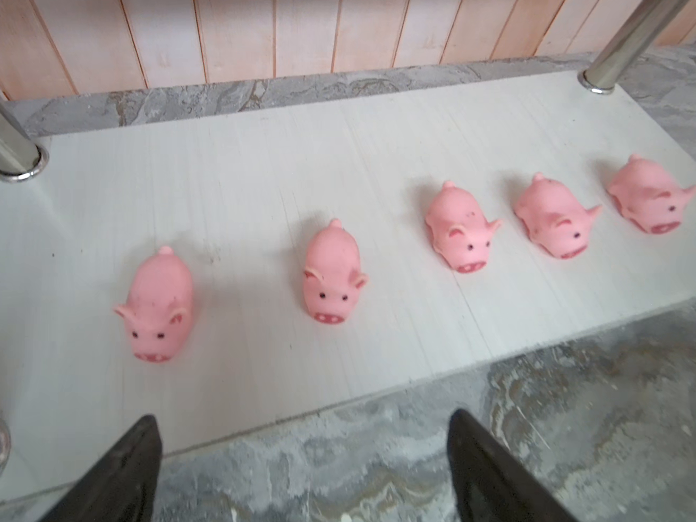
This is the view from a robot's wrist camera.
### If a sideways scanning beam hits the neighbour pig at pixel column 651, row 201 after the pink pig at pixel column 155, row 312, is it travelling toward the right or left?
Right

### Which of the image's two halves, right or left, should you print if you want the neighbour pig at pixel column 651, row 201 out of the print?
Left

